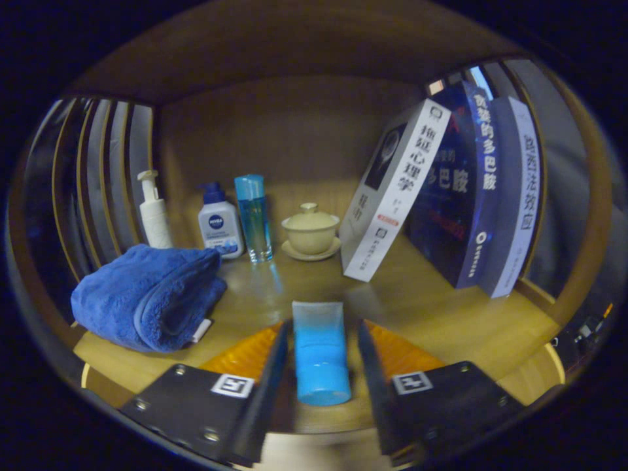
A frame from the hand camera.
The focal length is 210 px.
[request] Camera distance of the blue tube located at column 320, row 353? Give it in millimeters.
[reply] approximately 111 millimeters
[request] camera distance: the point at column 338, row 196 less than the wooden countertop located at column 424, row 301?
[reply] no
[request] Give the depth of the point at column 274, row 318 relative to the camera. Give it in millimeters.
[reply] approximately 188 millimeters
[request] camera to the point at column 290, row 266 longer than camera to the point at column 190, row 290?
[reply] yes
